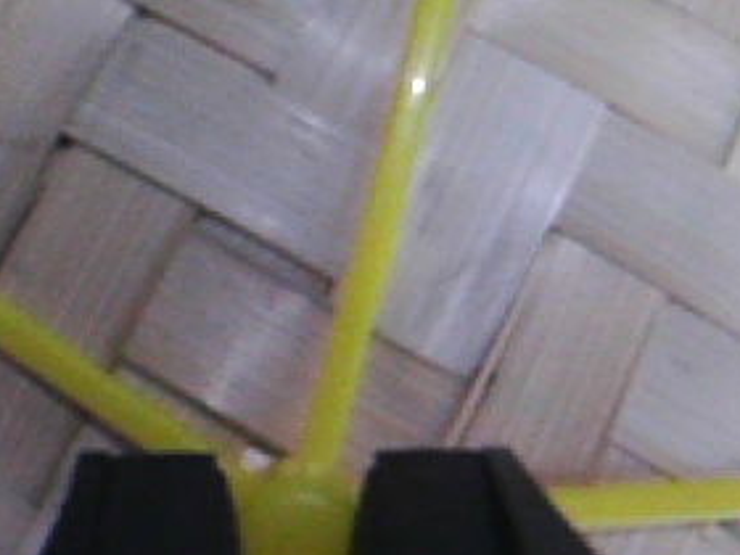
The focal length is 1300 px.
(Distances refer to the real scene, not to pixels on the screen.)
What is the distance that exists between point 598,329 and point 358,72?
3.8 centimetres

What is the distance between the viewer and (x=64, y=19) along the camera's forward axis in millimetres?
143

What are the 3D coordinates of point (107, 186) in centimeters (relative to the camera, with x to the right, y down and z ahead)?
(-2.9, -1.0, 13.9)

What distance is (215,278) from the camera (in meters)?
0.138

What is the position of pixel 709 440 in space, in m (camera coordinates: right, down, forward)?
(0.036, 0.017, 0.144)

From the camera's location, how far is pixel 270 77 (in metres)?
0.142

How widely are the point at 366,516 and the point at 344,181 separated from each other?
0.044 meters

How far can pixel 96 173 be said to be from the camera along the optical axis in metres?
0.139

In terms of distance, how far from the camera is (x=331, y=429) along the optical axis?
136mm

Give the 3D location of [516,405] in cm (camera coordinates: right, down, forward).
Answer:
(1.5, 1.3, 14.0)

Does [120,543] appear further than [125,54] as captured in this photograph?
No

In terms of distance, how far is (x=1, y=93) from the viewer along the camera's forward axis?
0.463 ft

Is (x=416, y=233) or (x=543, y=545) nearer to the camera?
(x=543, y=545)

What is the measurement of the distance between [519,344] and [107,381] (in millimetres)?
44

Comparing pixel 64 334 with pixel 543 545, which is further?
pixel 64 334

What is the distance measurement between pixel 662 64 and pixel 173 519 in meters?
0.081

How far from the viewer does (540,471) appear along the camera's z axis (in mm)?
140

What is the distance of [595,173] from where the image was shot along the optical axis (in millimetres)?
145

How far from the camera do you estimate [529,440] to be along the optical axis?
0.140m
